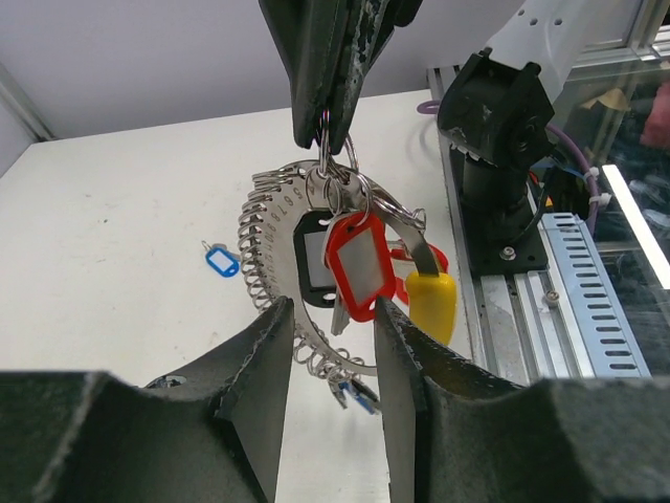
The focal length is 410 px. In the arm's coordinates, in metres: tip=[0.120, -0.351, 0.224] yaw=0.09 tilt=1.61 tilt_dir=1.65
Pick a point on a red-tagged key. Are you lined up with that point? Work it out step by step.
Red-tagged key: at (357, 250)
Going straight down, the gripper lands at: (337, 312)
Gap right in the picture ≈ 0.010 m
Gap up in the picture ≈ 0.013 m
Picture right, in the arm's axes = (cos(yaw), sin(yaw)) = (cos(0.09), sin(0.09)) = (0.996, 0.090)
Picture up, in the arm's axes = (-sin(yaw), cos(yaw)) = (-0.090, 0.996)
Move = gap right · picture right + gap up · picture up = 0.010 · (0.996, 0.090) + 0.013 · (-0.090, 0.996) = (0.009, 0.014) m
New position = tip + move = (0.120, -0.351) + (0.009, 0.014) = (0.129, -0.337) m
Distance to move = √(0.009² + 0.014²) = 0.017 m
Lined up (within 0.02 m)? 0.017 < 0.02, so yes
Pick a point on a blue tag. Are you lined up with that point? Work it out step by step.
Blue tag: at (222, 261)
Going straight down, the gripper lands at: (337, 312)
Gap right in the picture ≈ -0.168 m
Gap up in the picture ≈ 0.213 m
Picture right, in the arm's axes = (cos(yaw), sin(yaw)) = (cos(0.09), sin(0.09)) = (0.996, 0.090)
Picture up, in the arm's axes = (-sin(yaw), cos(yaw)) = (-0.090, 0.996)
Move = gap right · picture right + gap up · picture up = -0.168 · (0.996, 0.090) + 0.213 · (-0.090, 0.996) = (-0.186, 0.197) m
New position = tip + move = (0.120, -0.351) + (-0.186, 0.197) = (-0.066, -0.154) m
Distance to move = √((-0.186)² + 0.197²) = 0.271 m
Lined up (within 0.02 m)? 0.271 ≥ 0.02, so no
